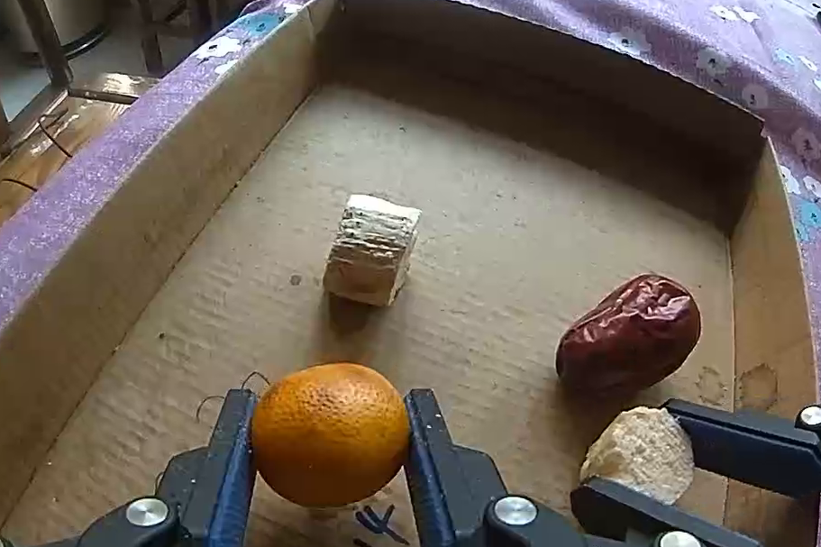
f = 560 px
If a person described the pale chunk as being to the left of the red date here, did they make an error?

No.

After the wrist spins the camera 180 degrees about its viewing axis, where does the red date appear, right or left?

Left.

